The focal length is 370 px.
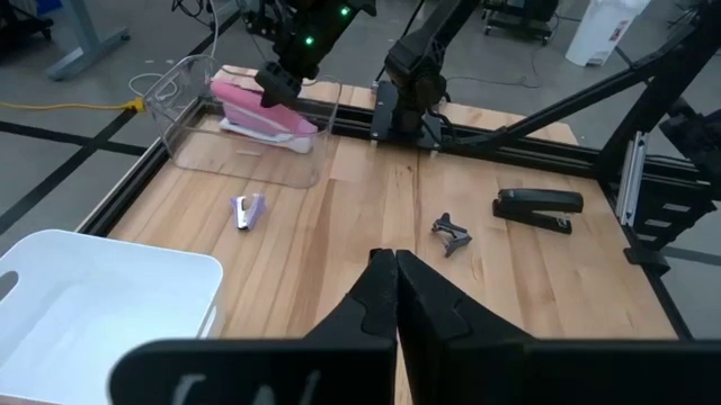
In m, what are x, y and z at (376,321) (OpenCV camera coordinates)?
(0.002, 0.020, 0.064)

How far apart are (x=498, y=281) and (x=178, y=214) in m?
0.433

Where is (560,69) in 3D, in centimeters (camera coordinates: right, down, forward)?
(168.7, -117.3, 309.8)

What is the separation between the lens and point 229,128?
2.033 ft

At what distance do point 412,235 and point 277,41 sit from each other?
31.9 cm

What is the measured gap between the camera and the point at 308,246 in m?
0.476

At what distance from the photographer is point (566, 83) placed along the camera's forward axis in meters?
2.911

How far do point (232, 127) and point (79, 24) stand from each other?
2460mm

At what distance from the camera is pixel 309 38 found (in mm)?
467

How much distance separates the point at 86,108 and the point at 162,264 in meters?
2.204

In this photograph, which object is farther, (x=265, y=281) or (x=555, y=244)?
(x=555, y=244)

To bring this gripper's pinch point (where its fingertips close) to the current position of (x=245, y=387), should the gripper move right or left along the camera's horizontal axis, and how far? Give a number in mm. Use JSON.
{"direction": "left", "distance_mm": 22}

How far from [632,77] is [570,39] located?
385.8 centimetres

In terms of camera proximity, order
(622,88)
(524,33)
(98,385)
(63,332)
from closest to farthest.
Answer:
(98,385)
(63,332)
(622,88)
(524,33)

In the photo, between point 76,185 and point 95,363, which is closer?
point 95,363

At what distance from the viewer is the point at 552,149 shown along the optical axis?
0.680 m

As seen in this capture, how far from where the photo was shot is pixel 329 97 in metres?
0.734

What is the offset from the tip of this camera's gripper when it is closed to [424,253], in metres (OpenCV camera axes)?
(0.072, 0.046, 0.383)

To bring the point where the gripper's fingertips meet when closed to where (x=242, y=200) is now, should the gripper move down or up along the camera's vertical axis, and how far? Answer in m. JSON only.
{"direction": "up", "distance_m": 0.026}

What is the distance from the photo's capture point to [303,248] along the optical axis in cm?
47.4

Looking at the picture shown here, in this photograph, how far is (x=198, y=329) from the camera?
0.304 metres

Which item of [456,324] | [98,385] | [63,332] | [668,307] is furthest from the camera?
[668,307]

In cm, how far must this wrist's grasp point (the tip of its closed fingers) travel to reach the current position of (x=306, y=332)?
31.9

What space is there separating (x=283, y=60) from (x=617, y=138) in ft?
1.821

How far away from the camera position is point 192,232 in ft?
1.536

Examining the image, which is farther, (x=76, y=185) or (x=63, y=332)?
(x=76, y=185)

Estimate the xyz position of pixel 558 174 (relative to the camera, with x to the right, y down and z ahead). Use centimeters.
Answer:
(35.2, -5.6, 65.6)
